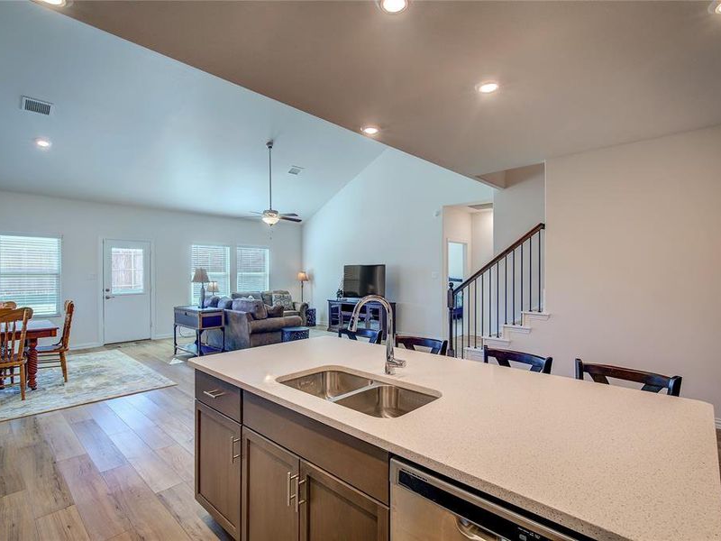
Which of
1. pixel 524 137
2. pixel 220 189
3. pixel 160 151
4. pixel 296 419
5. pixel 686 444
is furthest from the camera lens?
pixel 220 189

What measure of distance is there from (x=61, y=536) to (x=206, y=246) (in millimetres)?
6829

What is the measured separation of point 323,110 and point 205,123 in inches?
133

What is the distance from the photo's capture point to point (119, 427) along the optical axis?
3260mm

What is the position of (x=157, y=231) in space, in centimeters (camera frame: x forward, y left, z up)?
(746, 411, 80)

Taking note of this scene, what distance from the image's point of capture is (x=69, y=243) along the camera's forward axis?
6473mm

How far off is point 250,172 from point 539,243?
501 centimetres

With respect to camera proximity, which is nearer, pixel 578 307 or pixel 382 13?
pixel 382 13

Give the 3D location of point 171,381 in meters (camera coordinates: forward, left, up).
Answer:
(4.51, 2.31, -1.36)

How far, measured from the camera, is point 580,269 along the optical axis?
343cm

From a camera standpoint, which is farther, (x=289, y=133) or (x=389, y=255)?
(x=389, y=255)

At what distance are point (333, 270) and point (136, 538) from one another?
7.17 metres

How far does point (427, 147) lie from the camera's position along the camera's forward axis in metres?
3.29

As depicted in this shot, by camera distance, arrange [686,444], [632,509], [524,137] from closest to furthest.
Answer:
[632,509], [686,444], [524,137]

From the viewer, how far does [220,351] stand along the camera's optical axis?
19.7ft

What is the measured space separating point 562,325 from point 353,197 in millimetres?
5737

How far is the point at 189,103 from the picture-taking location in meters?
4.75

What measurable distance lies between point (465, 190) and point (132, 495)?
5.93 metres

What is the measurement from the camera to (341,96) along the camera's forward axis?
2.36m

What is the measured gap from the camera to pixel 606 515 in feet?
2.40

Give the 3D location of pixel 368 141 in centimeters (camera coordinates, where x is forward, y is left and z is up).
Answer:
(686, -15, 244)

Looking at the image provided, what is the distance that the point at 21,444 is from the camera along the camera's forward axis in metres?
2.96

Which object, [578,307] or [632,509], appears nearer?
[632,509]
